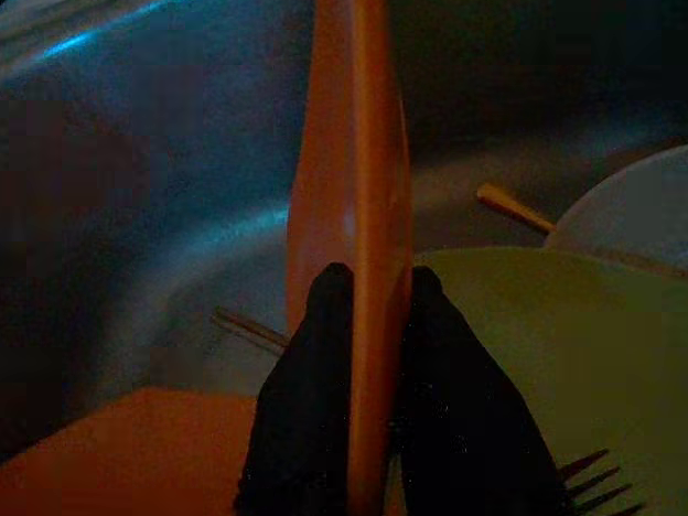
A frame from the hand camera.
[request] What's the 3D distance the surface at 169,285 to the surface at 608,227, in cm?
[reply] 26.5 cm
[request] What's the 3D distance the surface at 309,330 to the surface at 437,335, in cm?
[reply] 2.1 cm
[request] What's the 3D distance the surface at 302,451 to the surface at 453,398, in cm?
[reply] 2.2 cm
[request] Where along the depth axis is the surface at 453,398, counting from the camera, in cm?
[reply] 6.3 cm
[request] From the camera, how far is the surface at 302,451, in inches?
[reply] 2.2 in
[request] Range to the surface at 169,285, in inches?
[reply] 11.9 in
